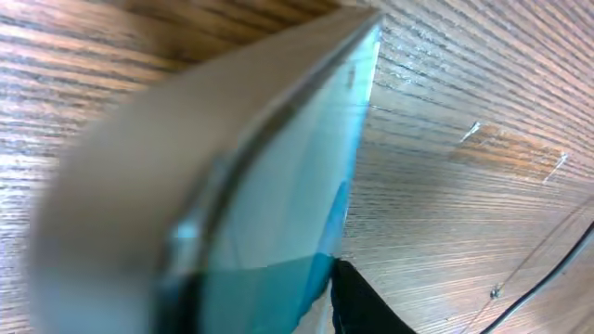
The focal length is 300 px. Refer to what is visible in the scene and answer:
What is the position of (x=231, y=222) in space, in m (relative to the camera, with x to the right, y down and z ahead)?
(-0.015, 0.012, 0.067)

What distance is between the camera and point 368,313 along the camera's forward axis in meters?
0.06

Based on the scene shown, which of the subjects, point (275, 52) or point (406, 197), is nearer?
point (275, 52)

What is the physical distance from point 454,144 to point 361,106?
0.162 feet

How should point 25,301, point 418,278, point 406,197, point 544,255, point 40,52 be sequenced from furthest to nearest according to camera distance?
1. point 544,255
2. point 418,278
3. point 406,197
4. point 25,301
5. point 40,52

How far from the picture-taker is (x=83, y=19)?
0.05 metres

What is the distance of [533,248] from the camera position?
0.21 m

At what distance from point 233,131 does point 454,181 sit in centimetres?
9.7

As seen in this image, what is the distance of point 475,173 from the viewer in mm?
123

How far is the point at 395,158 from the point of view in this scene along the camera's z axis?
0.10 metres

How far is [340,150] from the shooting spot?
0.08 meters

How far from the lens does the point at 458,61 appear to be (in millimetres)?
86

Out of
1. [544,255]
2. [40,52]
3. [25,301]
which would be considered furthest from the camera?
[544,255]

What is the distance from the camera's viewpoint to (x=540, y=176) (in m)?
0.15

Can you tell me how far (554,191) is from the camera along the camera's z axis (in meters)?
0.17

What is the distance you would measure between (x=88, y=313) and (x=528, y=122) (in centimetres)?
15.8

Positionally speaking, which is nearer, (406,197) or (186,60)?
(186,60)

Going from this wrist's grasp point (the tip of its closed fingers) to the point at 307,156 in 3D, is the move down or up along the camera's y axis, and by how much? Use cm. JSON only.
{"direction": "up", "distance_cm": 3.6}

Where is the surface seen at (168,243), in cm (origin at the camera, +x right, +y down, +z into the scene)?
(-2.7, 1.6, 6.3)

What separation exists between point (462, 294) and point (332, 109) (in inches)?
7.63

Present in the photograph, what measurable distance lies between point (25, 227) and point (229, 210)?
0.04 metres

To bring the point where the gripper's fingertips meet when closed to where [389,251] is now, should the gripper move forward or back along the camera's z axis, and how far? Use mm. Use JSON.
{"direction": "forward", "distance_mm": 33}

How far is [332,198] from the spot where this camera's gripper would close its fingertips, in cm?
3.0

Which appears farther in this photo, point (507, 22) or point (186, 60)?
point (507, 22)

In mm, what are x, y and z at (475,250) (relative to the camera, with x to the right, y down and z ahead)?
(100, 47, 168)

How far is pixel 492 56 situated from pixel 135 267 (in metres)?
0.11

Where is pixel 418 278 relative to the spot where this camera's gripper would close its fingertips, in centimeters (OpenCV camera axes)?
(6.4, 2.4, 6.1)
